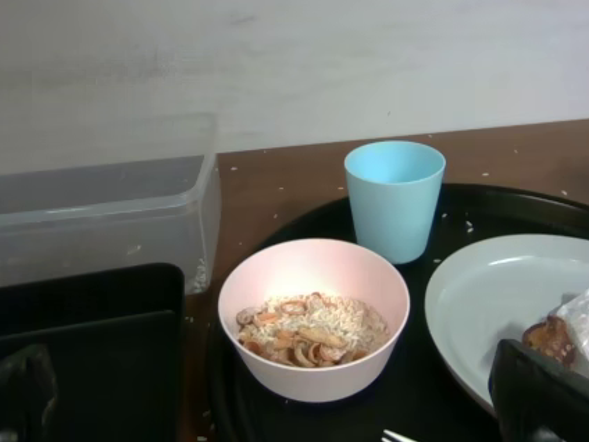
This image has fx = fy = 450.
Question: The plate near 504,281 vs. the bowl near 307,266: which is farther from the gripper fingertips?
Answer: plate

Question: With a forward move of 0.07 metres, do the fingertips end up beyond where they'd be level with the round black tray near 416,402?
Answer: no

Question: State whether the fingertips appear to the right or left of the round black tray near 416,402 in the image.
Answer: left

Question: in the photo, does the round black tray near 416,402 have to go down or up to get to the bowl near 307,266?
Answer: up

